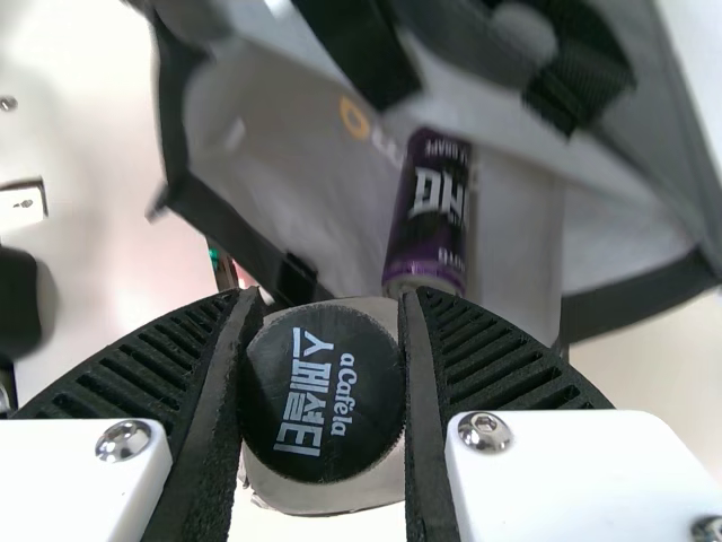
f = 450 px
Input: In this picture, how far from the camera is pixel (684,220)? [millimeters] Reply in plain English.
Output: The camera is 173 mm from pixel (684,220).
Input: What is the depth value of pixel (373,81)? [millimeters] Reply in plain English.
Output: The camera is 170 mm from pixel (373,81).
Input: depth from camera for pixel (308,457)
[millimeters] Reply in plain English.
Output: 89 mm, roughly.
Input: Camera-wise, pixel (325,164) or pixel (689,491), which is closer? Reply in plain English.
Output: Pixel (689,491) is nearer.
